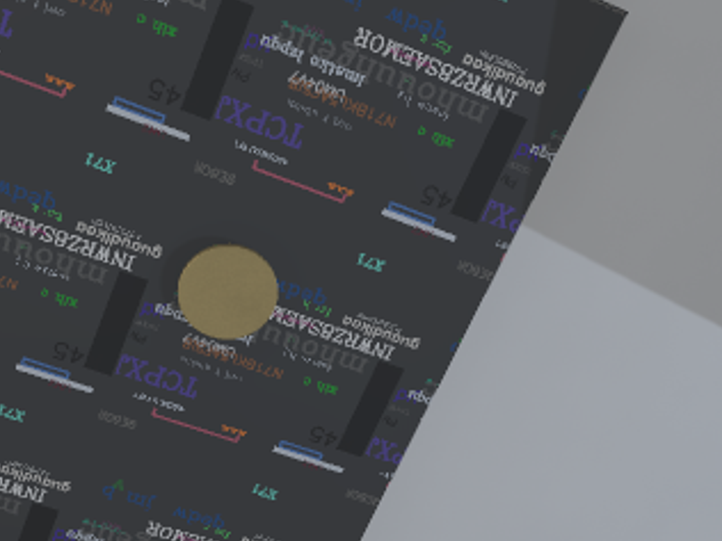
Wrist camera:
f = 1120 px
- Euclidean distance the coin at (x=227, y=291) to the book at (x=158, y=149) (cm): 3.5
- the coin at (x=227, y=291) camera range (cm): 24.9
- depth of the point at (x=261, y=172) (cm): 24.3
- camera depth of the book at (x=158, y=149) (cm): 23.8
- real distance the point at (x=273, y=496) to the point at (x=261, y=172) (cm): 8.2
